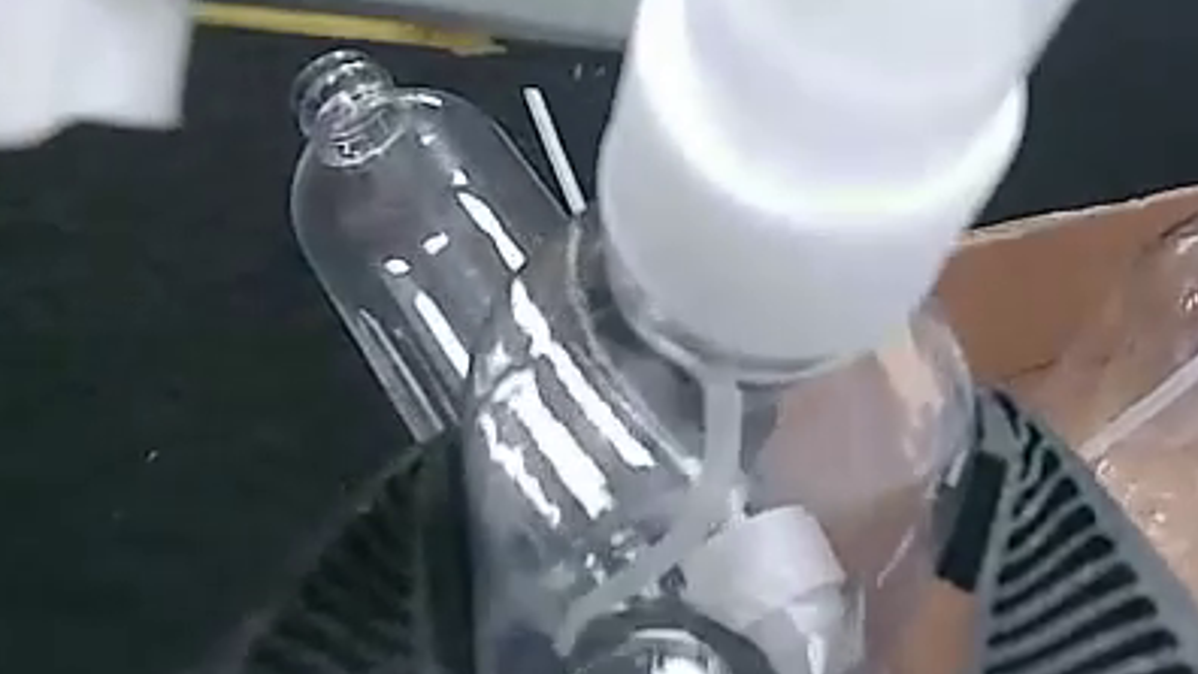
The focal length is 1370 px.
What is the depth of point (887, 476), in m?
0.11
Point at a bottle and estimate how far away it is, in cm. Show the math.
Location: (422, 210)
Endpoints: (322, 280), (522, 161)
Apparent span = sqrt((522 - 322)^2 + (280 - 161)^2) = 233 px
Physical span ≈ 3.9 cm
Distance from the camera = focal length * physical span / apparent span = 1370 * 3.9 / 233 = 22.9 cm
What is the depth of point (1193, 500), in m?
0.21
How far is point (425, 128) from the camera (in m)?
0.24
